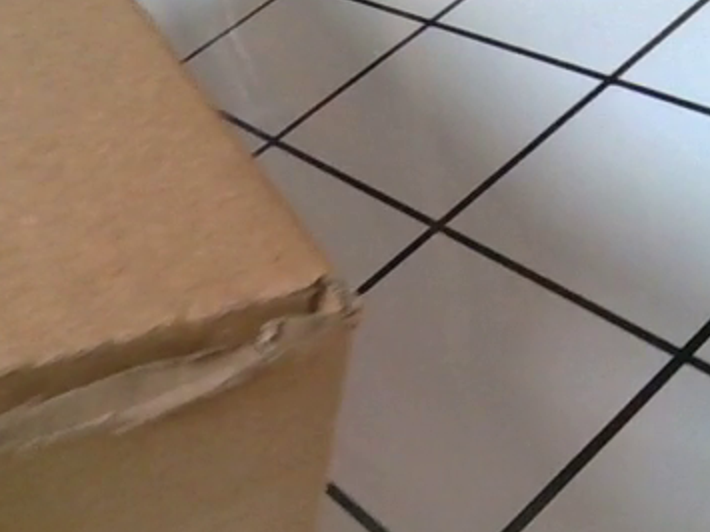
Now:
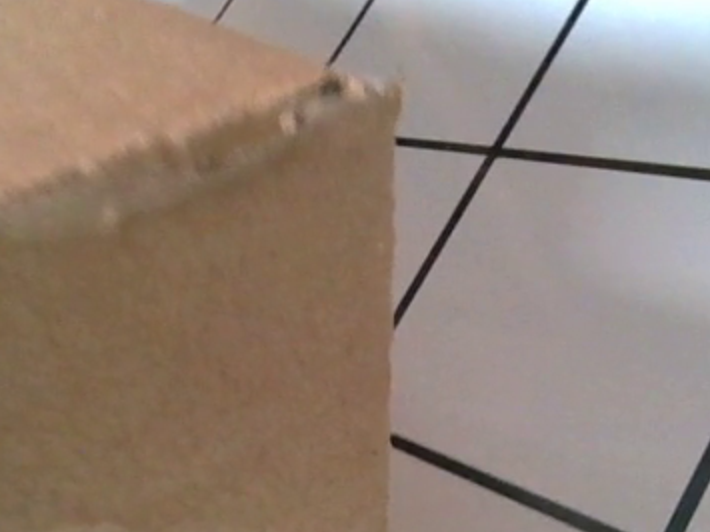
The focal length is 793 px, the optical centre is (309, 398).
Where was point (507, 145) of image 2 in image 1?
[450, 224]
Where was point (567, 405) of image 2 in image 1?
[420, 452]
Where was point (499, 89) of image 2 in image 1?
[460, 175]
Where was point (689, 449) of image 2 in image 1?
[499, 516]
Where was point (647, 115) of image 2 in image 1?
[565, 242]
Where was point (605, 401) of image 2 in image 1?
[450, 458]
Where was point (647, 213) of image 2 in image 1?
[536, 320]
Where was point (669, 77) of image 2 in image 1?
[592, 218]
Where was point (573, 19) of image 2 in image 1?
[539, 140]
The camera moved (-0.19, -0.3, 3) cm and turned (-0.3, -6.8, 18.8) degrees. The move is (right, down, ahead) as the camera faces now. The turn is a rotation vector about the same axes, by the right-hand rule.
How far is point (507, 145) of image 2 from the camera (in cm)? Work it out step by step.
Match in image 1: (450, 224)
Lens distortion: small
With the camera's turn undone = (450, 224) rotated by (0.3, 6.8, -18.8) degrees = (481, 163)
Shift in x = 481 − 507 = -26 px
Pixels from centre = 481 − 309 = 172 px
Depth = (focal length × move right − pixels from centre × move ahead) / shift = (793 × (-0.19) − 172 × 3) / (-26) = (-150.67 − 516) / (-26) = -666.67 / (-26) = 25.6 cm
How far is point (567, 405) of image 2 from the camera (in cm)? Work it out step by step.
Match in image 1: (420, 452)
Lens distortion: small
With the camera's turn undone = (420, 452) rotated by (0.3, 6.8, -18.8) degrees = (528, 394)
Shift in x = 528 − 567 = -39 px
Pixels from centre = 528 − 309 = 219 px
Depth = (focal length × move right − pixels from centre × move ahead) / shift = (793 × (-0.19) − 219 × 3) / (-39) = (-150.67 − 657) / (-39) = -807.67 / (-39) = 20.7 cm
